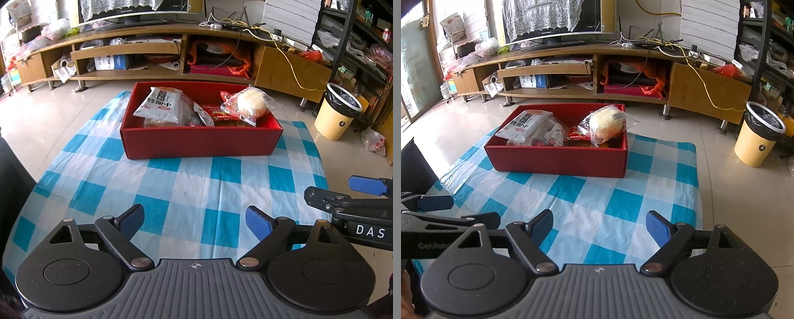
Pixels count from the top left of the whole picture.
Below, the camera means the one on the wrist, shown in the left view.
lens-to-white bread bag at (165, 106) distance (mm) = 304
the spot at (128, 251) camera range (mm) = 67
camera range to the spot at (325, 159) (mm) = 758
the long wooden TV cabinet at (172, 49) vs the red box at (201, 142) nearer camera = red box
